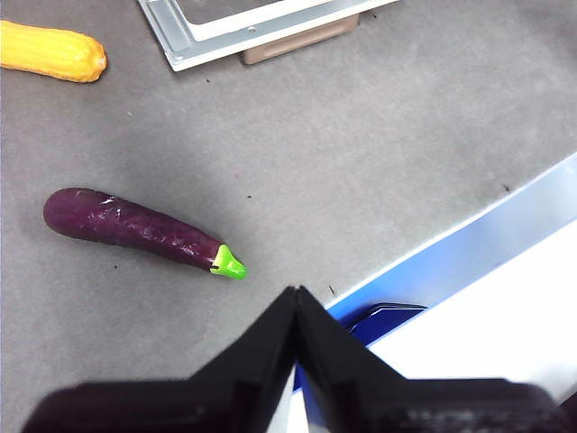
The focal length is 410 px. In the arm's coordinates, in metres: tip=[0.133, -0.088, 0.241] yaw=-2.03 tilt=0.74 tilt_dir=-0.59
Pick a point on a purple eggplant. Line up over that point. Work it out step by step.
Purple eggplant: at (140, 231)
Where the gripper would land: (265, 356)
Error right in the image ~ -0.101 m
Error up in the image ~ 0.091 m
Image right, in the arm's axes = (cos(yaw), sin(yaw)) = (cos(-2.03), sin(-2.03)) = (-0.443, -0.896)
Image up, in the arm's axes = (-sin(yaw), cos(yaw)) = (0.896, -0.443)
Move = error right * image right + error up * image up = -0.101 * (-0.443, -0.896) + 0.091 * (0.896, -0.443) = (0.126, 0.050) m
Goal = tip + move = (0.133, -0.088) + (0.126, 0.050) = (0.259, -0.038) m
Length of the move = sqrt(0.126**2 + 0.050**2) = 0.136 m
Lined up to begin with (within 0.02 m)? 0.136 >= 0.02, so no
